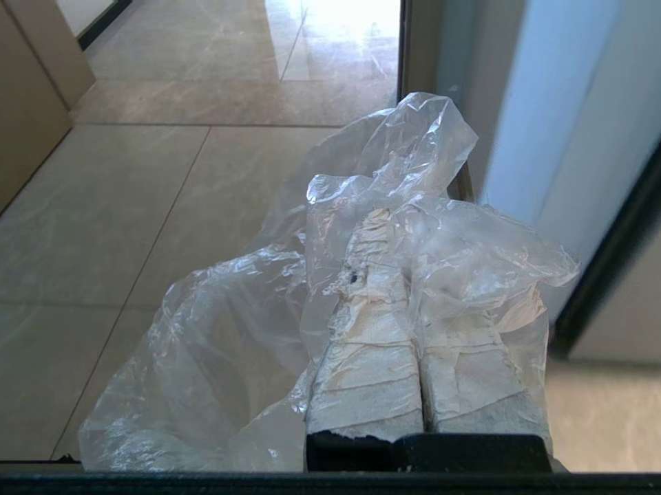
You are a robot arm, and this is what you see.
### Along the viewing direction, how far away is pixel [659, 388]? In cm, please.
69.8

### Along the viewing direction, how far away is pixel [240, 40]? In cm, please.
164.1

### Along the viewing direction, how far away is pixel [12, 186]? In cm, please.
113.1

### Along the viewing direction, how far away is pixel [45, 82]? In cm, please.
123.1

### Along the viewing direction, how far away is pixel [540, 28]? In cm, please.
54.1

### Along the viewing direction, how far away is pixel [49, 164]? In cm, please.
122.6

